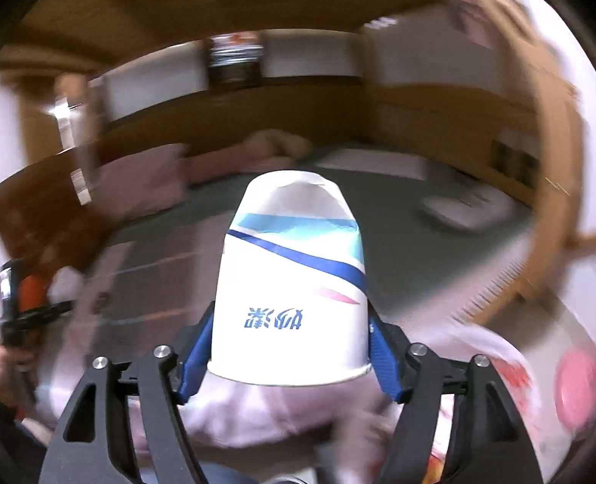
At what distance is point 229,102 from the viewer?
125.9cm

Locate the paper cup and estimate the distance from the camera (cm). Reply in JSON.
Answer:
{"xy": [291, 286], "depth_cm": 9.1}

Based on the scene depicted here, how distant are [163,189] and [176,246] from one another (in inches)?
17.67

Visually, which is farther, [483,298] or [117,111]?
[117,111]

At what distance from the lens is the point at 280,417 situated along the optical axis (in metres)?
0.247

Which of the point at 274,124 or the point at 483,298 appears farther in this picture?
the point at 274,124

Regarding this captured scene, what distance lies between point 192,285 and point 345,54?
1.826m

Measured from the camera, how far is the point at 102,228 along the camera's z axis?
705 mm

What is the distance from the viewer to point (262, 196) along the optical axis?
105mm

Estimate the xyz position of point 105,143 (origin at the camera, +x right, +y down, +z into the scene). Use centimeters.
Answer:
(-126.9, -66.1, 106.1)

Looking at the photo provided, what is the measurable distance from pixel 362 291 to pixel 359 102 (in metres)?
1.813

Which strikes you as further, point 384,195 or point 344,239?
point 384,195

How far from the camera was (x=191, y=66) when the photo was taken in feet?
3.628

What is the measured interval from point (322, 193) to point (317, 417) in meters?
0.285

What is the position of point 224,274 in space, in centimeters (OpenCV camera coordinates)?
(-3.2, 1.4, 9.9)

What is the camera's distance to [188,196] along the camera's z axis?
0.990m

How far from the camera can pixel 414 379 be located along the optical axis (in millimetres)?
65

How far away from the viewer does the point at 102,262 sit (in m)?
0.594
